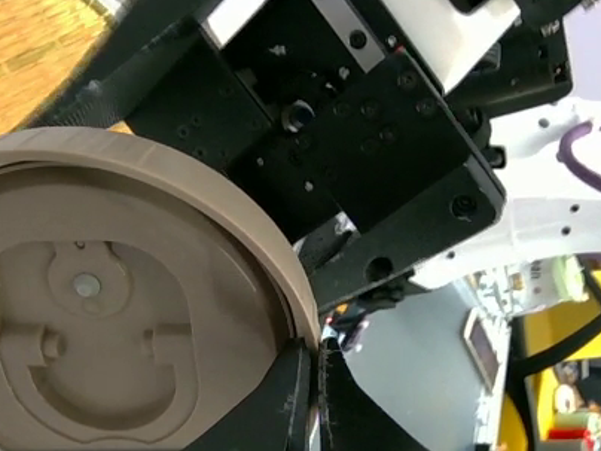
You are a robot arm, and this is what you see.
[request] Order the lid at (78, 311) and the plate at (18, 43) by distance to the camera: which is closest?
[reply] The lid
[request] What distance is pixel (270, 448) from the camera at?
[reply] Approximately 7.7 cm
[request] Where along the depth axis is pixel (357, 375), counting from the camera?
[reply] Approximately 71.2 cm
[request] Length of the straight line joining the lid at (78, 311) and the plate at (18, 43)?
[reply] Approximately 37.1 cm
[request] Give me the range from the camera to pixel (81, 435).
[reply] Approximately 15.5 cm
